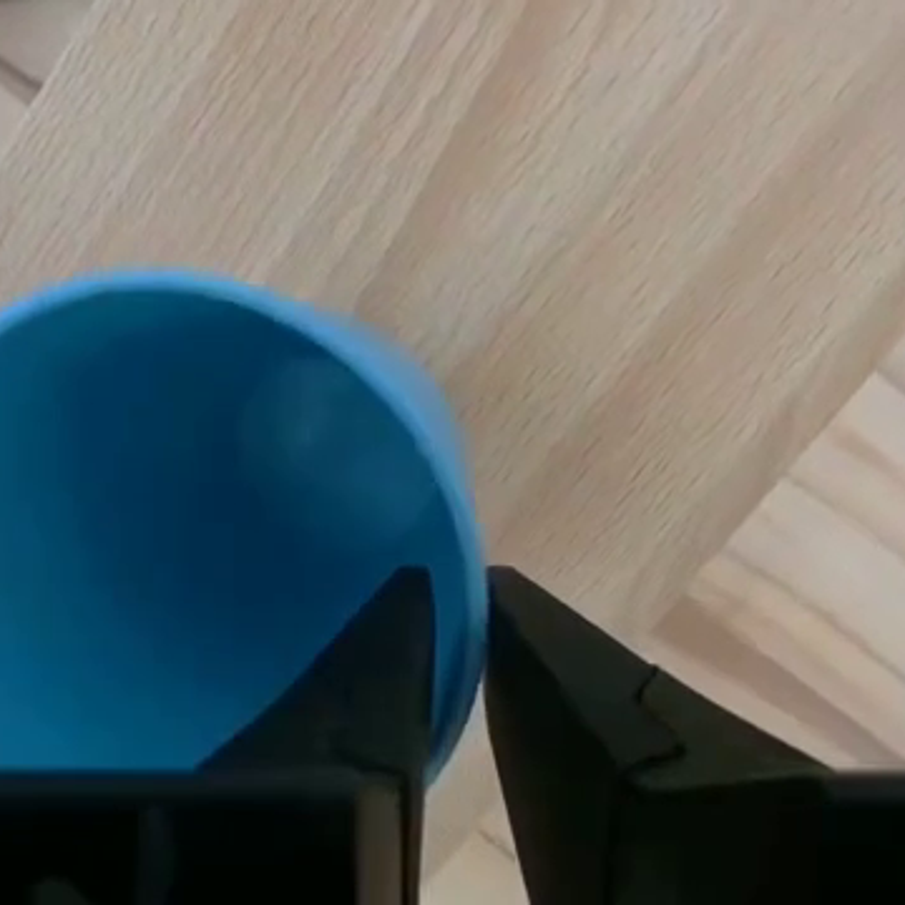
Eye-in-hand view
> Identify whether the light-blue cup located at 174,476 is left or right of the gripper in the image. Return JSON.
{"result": "left"}
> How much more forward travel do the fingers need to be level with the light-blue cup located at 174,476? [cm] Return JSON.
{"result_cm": 5.0}
